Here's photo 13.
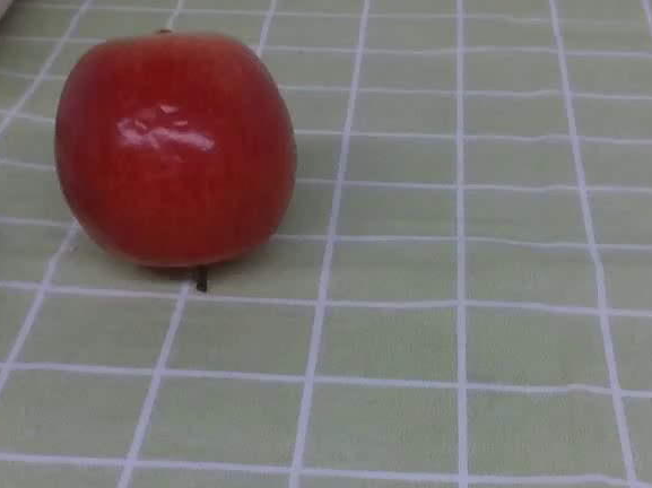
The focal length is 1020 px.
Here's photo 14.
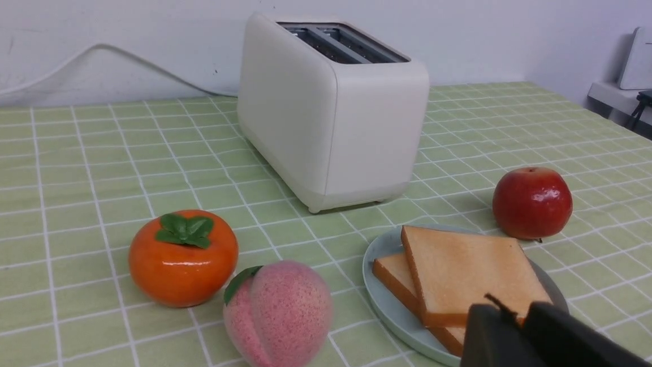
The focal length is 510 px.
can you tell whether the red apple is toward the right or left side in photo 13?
left
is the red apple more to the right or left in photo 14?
right
